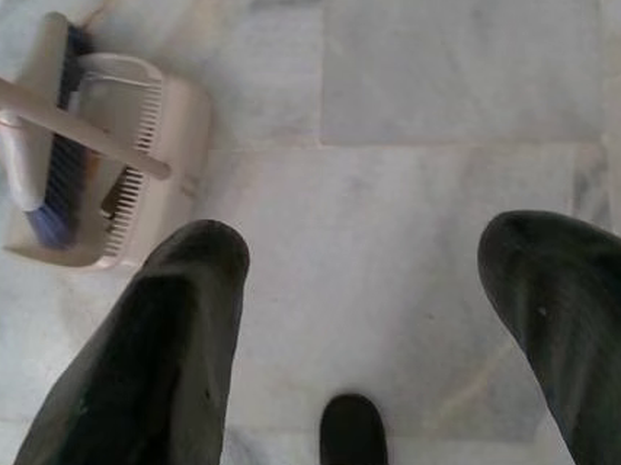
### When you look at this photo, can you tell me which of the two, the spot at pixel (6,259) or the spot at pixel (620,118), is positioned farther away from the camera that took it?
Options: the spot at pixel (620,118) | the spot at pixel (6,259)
the spot at pixel (6,259)

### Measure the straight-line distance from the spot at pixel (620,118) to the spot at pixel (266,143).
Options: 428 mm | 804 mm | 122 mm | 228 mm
428 mm

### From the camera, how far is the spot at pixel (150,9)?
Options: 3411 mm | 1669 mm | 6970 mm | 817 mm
817 mm

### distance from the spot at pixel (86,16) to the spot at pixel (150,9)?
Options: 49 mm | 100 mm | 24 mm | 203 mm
100 mm

